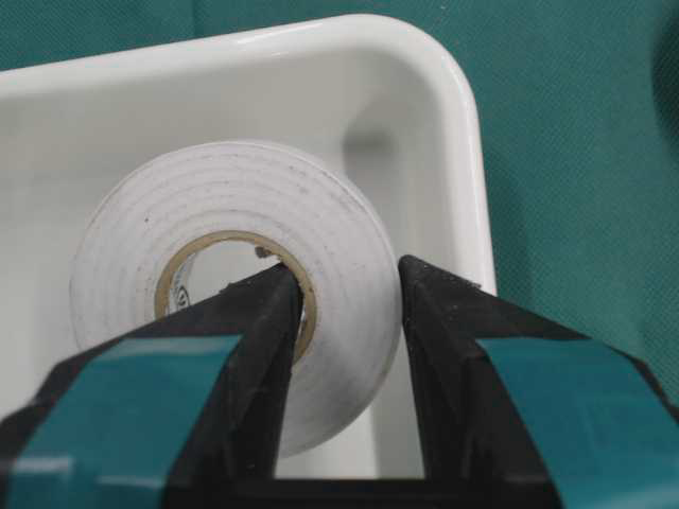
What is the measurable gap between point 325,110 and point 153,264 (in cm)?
9.0

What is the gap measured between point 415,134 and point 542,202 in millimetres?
47

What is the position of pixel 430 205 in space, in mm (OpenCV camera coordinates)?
(28, -12, 189)

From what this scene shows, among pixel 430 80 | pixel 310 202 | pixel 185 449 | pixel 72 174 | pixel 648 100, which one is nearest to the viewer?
pixel 185 449

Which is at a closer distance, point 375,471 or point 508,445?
point 508,445

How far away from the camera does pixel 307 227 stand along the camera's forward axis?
0.13 meters

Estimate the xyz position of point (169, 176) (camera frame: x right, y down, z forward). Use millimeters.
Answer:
(-31, -14, 132)

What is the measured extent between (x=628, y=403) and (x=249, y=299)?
6.5cm

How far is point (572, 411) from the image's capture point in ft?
0.25

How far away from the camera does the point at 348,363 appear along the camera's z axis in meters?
0.14

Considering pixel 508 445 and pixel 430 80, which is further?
pixel 430 80

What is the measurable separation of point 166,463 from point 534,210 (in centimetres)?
16.3

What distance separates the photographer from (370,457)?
212 millimetres

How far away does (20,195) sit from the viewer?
235mm

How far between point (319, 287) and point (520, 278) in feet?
0.31

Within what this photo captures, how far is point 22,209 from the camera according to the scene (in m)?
0.23

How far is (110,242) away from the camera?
5.25 inches

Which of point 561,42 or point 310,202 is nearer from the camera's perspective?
point 310,202

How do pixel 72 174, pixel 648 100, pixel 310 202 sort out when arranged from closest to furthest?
pixel 310 202 → pixel 648 100 → pixel 72 174

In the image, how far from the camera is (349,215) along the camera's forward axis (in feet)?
0.43

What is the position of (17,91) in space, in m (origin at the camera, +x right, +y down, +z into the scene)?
(-0.089, -0.045, 0.192)

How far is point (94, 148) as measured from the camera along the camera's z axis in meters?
0.22

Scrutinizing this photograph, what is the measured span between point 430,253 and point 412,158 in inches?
1.16
